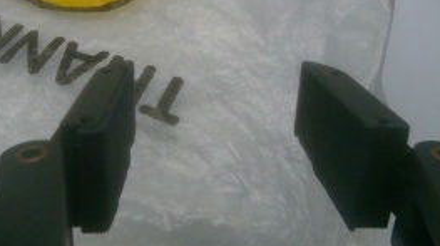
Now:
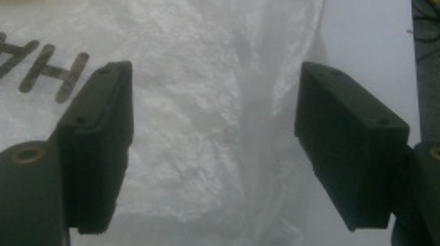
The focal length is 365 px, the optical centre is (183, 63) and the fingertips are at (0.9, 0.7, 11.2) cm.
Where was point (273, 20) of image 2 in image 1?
[336, 49]
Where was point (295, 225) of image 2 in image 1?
out of view
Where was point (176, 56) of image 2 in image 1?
[239, 75]
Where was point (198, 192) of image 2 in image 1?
[263, 205]
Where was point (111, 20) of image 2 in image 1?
[177, 40]
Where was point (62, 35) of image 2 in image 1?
[131, 49]
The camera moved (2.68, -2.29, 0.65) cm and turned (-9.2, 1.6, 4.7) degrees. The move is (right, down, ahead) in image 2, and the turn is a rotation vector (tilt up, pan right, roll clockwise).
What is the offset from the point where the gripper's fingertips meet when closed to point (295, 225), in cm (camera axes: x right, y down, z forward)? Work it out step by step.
In image 1: out of view, so can't triangulate
Depth ~ 15.2 cm
Right of the camera = (x - centre x) * depth / focal length = (295 - 183) * 15.2 / 365 = 4.7 cm
Down from the camera = (y - centre y) * depth / focal length = (225 - 63) * 15.2 / 365 = 6.7 cm
Offset = (right, down, depth) - fingertips = (4.7, 6.7, 15.2) - (0.9, 0.7, 11.2) = (3.8, 6.0, 4.0) cm
Between the fingers? no
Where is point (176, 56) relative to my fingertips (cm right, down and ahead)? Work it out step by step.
In image 1: (239, 75)
Lens distortion: small
Corrected for the turn = (239, 75) rotated by (9.2, -1.6, -4.7) degrees = (227, 12)
Shift in x = 227 - 176 = 51 px
Pixels from centre = 227 - 183 = 44 px
Depth = (focal length * move right - pixels from centre * move ahead) / shift = (365 * 2.68 - 44 * 0.65) / 51 = (978.2 - 28.6) / 51 = 949.6 / 51 = 18.6 cm
Right of the camera = (x - centre x) * depth / focal length = (176 - 183) * 18.6 / 365 = -0.4 cm
Down from the camera = (y - centre y) * depth / focal length = (56 - 63) * 18.6 / 365 = -0.4 cm
Offset = (right, down, depth) - fingertips = (-0.4, -0.4, 18.6) - (0.9, 0.7, 11.2) = (-1.3, -1.1, 7.4) cm
Between the fingers? no
